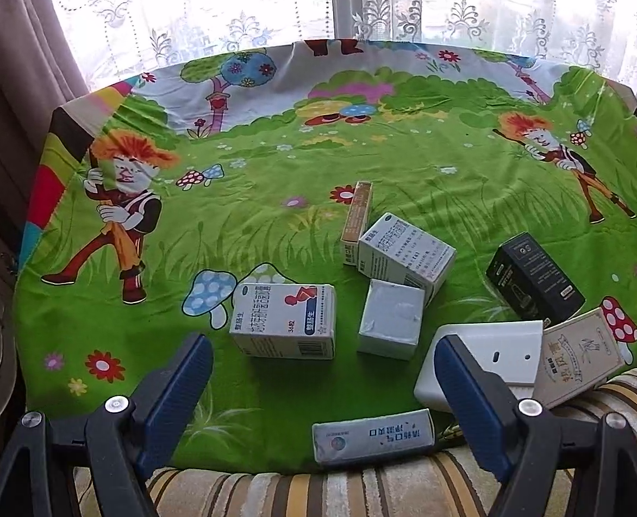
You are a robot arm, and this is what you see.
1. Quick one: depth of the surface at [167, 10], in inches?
18.8 inches
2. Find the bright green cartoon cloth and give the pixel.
[382, 153]
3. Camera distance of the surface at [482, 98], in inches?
19.0 inches
